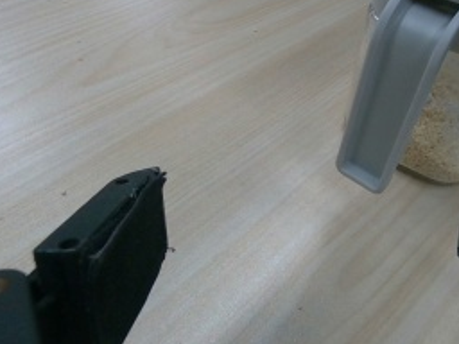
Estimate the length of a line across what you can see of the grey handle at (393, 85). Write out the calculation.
Real size ≈ 2.2 cm
Opposite edges: (362, 70), (423, 100)
Size in the image = √((423 − 362)² + (100 − 70)²) = 68 px
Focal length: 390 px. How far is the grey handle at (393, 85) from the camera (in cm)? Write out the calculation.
Depth = focal length × real size / size in the image = 390 × 2.2 / 68 = 12.6 cm
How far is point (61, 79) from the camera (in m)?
0.214
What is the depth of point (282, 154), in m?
0.189
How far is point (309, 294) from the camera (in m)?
0.144
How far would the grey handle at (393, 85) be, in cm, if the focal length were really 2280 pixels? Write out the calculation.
Depth = focal length × real size / size in the image = 2280 × 2.2 / 68 = 73.8 cm
